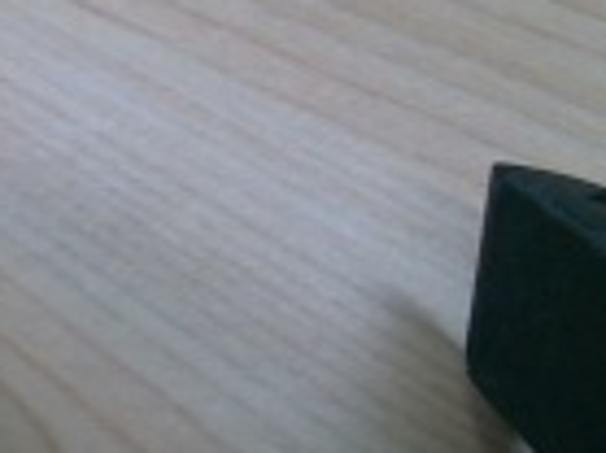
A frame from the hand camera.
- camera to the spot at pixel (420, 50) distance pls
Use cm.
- Roughly 13.4 cm.
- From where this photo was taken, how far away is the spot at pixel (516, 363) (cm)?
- Somewhere near 9.1 cm.
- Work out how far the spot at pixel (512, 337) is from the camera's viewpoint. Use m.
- Around 0.092 m.
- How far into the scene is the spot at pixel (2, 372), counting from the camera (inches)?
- Roughly 4.0 in from the viewpoint.
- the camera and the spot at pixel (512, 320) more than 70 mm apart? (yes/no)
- Yes.
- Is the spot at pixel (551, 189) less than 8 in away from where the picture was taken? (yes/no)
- Yes.
